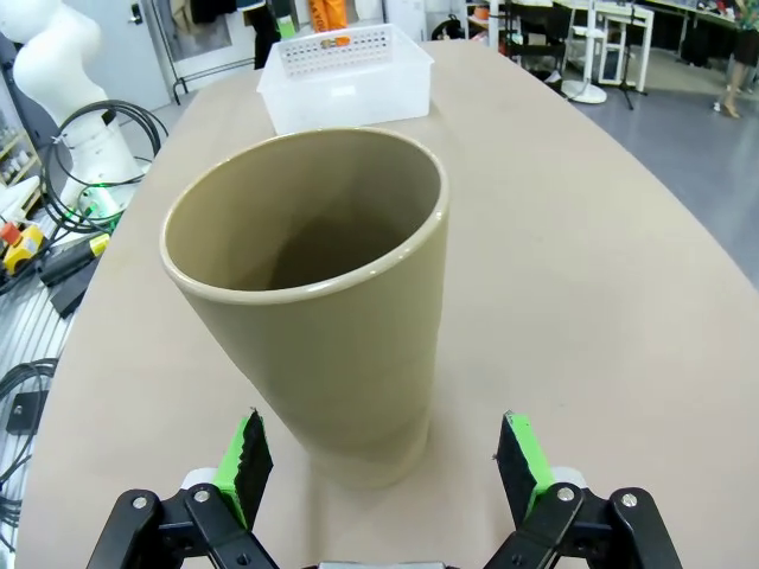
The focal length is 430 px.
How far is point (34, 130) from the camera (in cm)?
327.0
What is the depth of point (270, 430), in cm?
24.1
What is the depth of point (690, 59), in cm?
329.1
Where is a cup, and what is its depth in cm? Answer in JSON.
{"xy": [318, 302], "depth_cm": 9.2}
